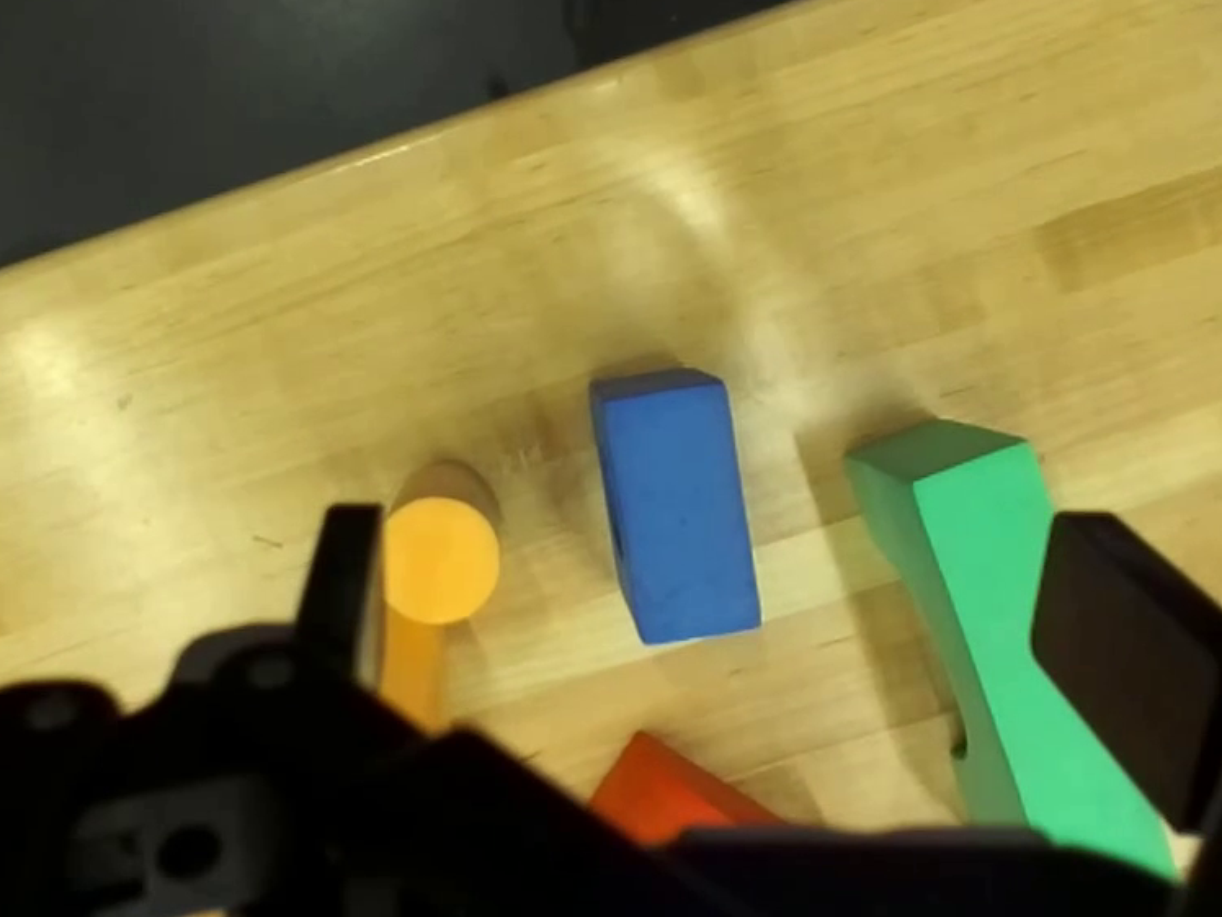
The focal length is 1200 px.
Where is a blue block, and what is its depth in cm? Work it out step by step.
Location: (659, 414)
Edge pixels: (608, 515), (742, 494)
Apparent size = √((742 − 608)² + (515 − 494)²) = 136 px
True size ≈ 3.9 cm
Depth = focal length × true size / apparent size = 1200 × 3.9 / 136 = 34.4 cm
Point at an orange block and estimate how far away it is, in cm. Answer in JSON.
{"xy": [659, 798], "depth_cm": 40.6}
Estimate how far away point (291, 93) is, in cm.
143.6
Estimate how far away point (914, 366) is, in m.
0.420
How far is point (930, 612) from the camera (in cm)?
38.3
